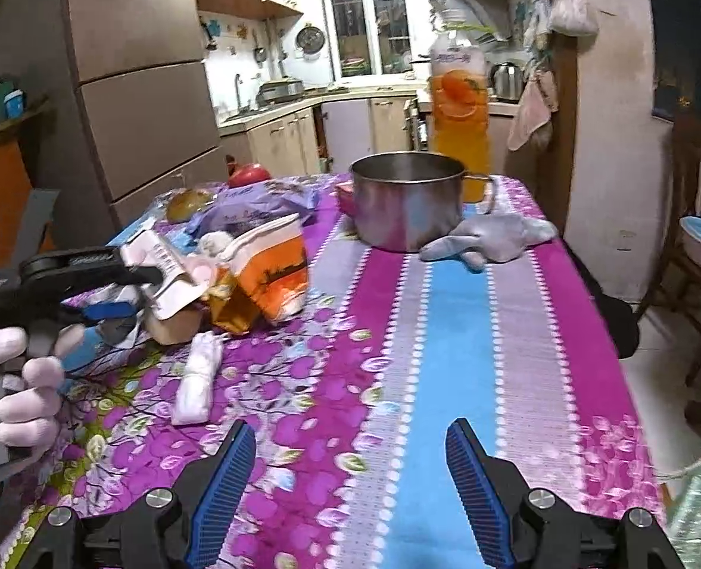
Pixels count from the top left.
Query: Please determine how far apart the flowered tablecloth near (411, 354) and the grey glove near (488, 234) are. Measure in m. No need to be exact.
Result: 0.17
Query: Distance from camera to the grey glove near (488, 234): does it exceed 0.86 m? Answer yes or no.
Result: no
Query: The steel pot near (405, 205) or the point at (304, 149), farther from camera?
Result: point at (304, 149)
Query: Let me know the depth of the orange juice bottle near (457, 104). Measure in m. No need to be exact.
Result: 0.44
